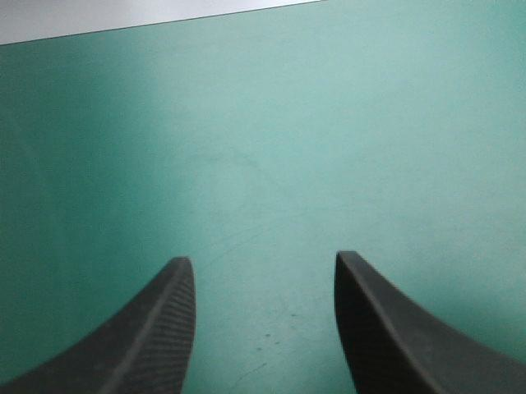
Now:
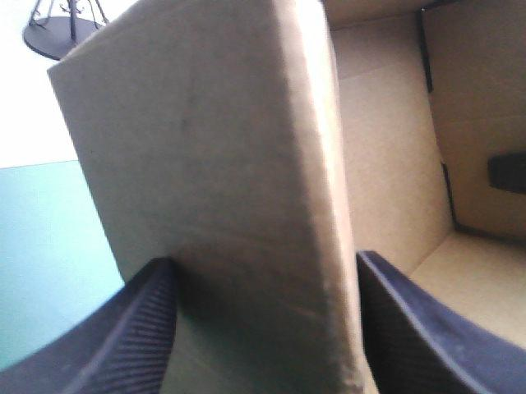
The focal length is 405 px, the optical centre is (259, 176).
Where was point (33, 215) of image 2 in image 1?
[202, 65]
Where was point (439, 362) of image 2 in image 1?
on the gripper
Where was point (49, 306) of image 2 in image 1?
[228, 146]
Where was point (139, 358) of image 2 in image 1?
on the gripper
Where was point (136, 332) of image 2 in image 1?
on the gripper
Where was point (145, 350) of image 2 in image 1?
on the gripper
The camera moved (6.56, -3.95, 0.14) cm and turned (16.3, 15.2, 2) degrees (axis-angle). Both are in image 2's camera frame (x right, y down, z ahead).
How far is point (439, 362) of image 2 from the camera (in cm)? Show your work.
Match in image 1: it moves with the camera, so can't triangulate
Depth: about 6.6 cm
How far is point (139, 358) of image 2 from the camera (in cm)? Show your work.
Match in image 1: it moves with the camera, so can't triangulate
Depth: about 8.8 cm
